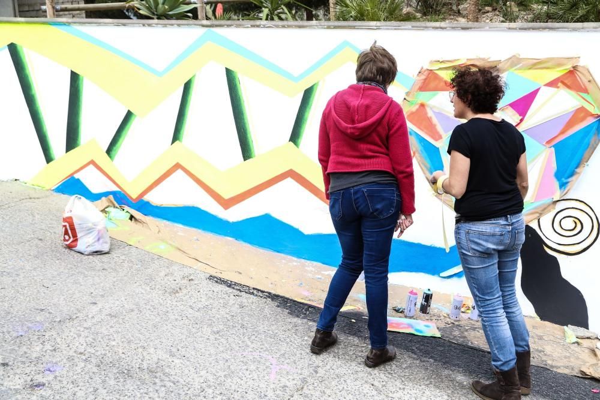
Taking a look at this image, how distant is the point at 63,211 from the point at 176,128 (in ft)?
4.48

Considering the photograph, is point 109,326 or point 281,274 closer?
point 109,326

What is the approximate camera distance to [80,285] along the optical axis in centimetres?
353

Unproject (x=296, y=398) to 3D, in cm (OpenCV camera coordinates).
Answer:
(-2, 94, 252)

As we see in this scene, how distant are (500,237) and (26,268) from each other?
3.10 metres

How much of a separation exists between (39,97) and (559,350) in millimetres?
5281

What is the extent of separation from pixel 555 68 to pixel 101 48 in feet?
13.3

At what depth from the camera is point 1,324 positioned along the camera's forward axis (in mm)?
2920

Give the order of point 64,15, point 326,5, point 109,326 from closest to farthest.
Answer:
point 109,326 < point 64,15 < point 326,5

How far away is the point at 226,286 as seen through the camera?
3.78m

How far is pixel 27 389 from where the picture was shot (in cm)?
240

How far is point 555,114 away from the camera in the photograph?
3520mm

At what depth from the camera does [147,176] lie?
16.7 feet

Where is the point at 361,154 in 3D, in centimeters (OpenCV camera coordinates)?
(31, -23, 267)

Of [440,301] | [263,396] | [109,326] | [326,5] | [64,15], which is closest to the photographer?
[263,396]

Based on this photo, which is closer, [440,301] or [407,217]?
[407,217]

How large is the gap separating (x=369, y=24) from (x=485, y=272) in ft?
7.28

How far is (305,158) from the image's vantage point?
4312mm

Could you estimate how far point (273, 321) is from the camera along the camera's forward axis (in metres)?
3.29

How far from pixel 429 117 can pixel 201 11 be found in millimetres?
2756

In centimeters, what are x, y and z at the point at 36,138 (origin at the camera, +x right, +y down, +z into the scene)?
(-280, -65, 566)

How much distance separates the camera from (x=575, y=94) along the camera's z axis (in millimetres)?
3455
